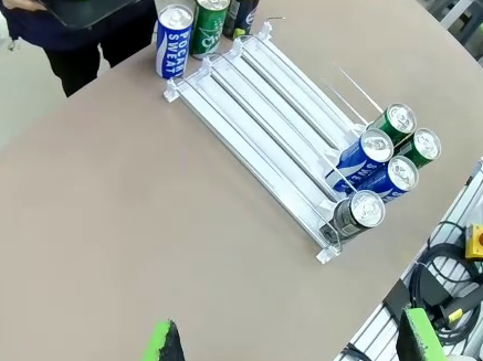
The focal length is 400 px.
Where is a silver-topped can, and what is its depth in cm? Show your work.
Location: (359, 213)
Edges: (344, 200), (359, 232)
Apparent span = √((359 − 344)² + (232 − 200)²) = 35 px
True span ≈ 4.8 cm
Distance from the camera = focal length × true span ÷ apparent span = 400 × 4.8 ÷ 35 = 54.9 cm
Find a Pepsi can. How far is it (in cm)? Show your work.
Location: (366, 156)
Edges: (348, 148), (371, 174)
Apparent span = √((371 − 348)² + (174 − 148)²) = 35 px
True span ≈ 5.0 cm
Distance from the camera = focal length × true span ÷ apparent span = 400 × 5.0 ÷ 35 = 57.1 cm
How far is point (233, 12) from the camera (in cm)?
62.9
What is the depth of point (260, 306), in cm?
58.1
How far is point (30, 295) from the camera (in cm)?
50.1
